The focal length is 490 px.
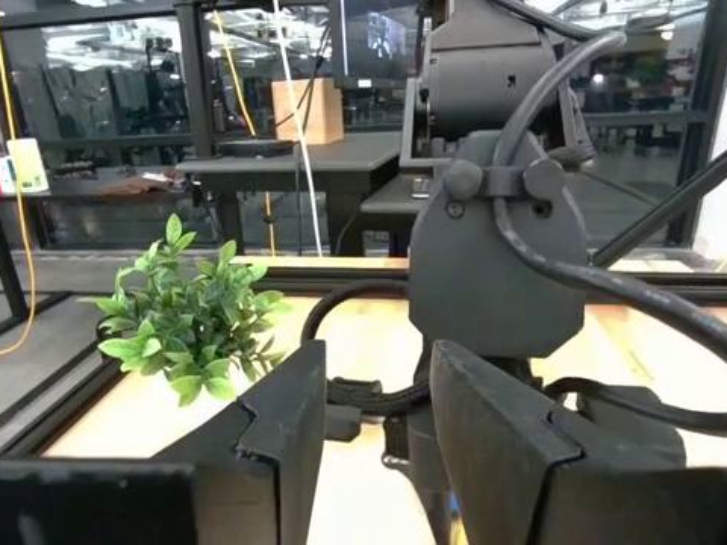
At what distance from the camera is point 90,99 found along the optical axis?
11.118 feet

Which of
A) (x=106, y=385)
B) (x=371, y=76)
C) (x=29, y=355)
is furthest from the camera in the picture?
(x=29, y=355)

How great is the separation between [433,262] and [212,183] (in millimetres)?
982

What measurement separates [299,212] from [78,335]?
213.0 centimetres

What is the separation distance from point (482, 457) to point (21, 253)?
4.122m

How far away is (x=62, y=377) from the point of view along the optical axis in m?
2.176

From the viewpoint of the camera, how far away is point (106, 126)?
3426 millimetres

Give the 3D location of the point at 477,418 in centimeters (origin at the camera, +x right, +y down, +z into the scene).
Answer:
(1.8, 2.4, 8.0)

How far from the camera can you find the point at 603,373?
0.504 meters

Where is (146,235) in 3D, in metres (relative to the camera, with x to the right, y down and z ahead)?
(-1.606, -0.273, 3.532)

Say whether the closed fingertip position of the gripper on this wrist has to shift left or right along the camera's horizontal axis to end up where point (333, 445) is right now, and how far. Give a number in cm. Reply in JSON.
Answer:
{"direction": "left", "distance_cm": 2.9}

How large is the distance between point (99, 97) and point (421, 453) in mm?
3906

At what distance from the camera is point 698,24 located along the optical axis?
123.73 inches

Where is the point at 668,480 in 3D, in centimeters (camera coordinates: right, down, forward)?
(2.6, 1.8, 4.2)

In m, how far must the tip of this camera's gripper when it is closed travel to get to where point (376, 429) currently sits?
0.339

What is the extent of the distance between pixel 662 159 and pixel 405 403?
3810mm

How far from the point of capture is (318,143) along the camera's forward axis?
1250mm

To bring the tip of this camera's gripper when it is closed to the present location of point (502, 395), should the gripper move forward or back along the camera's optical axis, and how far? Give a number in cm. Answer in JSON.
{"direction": "back", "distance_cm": 3.2}

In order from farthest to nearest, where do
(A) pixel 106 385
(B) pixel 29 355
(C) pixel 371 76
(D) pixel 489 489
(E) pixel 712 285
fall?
(B) pixel 29 355, (C) pixel 371 76, (E) pixel 712 285, (A) pixel 106 385, (D) pixel 489 489

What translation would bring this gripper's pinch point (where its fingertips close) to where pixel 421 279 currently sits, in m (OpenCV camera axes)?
(0.017, -0.018, 0.075)

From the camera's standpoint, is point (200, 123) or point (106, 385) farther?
point (200, 123)

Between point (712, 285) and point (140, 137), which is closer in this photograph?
point (712, 285)

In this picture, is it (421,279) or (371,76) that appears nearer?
(421,279)

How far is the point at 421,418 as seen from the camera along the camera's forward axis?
0.257 meters

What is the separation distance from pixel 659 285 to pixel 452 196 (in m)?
0.614

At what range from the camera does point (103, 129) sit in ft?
11.256

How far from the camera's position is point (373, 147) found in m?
1.188
